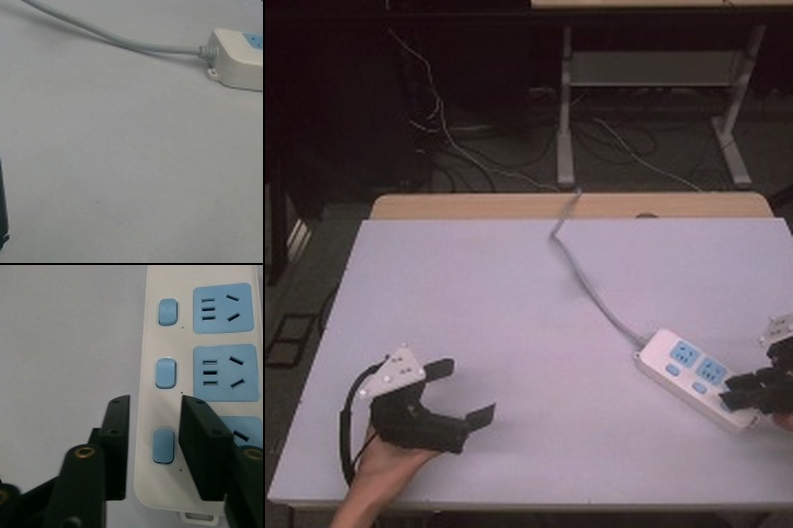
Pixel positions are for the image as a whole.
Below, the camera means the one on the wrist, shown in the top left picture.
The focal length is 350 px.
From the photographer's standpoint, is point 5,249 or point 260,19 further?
point 260,19

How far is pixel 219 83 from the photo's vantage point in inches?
13.00

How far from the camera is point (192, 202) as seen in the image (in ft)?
0.694

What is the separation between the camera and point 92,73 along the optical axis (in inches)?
11.75

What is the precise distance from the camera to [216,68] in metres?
0.332

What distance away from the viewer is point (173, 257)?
17.9cm

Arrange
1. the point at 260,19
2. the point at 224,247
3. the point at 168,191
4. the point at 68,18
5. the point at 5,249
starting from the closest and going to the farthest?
the point at 5,249 < the point at 224,247 < the point at 168,191 < the point at 68,18 < the point at 260,19

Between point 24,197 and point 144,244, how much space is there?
71mm

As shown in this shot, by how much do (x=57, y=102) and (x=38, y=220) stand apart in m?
0.104

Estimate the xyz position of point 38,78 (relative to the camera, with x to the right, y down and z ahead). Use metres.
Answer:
(-0.074, -0.042, 0.277)

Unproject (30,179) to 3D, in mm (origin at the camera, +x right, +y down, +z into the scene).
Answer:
(-58, 28, 201)

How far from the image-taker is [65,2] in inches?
15.68

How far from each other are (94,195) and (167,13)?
1.012 feet

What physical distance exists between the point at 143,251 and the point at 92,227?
0.098ft

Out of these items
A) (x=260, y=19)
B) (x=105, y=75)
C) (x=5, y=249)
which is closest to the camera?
(x=5, y=249)

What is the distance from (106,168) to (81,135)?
0.111 ft

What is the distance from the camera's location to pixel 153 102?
0.932ft

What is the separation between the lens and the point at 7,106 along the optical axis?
0.801 ft

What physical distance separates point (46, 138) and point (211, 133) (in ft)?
0.409

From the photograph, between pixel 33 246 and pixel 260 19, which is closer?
pixel 33 246

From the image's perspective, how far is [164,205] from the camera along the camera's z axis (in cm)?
20.5

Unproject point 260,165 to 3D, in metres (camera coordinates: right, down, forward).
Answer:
(0.096, 0.025, 0.251)

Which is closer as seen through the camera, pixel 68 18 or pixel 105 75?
pixel 105 75
